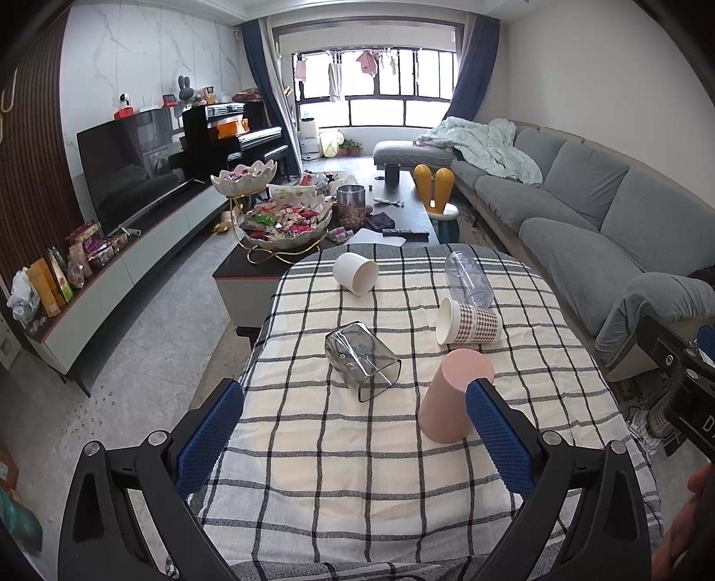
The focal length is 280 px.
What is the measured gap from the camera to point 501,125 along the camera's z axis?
2.066 metres

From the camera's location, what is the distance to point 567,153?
4.211 ft

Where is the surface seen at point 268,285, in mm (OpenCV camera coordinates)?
(-242, -51, 752)

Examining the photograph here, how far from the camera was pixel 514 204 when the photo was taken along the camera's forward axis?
1.207m

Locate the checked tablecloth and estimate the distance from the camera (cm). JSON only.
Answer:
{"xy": [313, 447], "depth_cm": 29.5}

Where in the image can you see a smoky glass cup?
[360, 360]

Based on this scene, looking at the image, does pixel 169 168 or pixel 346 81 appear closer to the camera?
pixel 169 168

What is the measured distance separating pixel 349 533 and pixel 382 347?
0.230m

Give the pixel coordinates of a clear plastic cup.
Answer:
(467,279)

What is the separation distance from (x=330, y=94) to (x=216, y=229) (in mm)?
3150

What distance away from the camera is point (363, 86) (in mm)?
3475

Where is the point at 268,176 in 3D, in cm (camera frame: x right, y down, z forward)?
(-23.0, -34.3, 65.9)

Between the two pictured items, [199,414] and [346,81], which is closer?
[199,414]

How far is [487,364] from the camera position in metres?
0.255

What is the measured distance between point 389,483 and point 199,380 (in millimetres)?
952

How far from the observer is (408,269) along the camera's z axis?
0.571 metres

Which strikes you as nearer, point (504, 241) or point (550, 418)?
point (550, 418)

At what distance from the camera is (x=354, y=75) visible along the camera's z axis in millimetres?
3294

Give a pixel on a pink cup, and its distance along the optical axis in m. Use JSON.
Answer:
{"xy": [454, 396], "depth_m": 0.243}

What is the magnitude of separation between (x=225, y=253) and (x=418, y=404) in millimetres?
1740

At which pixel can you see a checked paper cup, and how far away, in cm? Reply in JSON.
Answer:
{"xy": [467, 321], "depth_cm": 37.3}

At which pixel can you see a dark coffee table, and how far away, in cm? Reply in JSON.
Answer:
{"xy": [402, 209], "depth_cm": 109.0}

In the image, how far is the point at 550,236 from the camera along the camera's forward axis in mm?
912
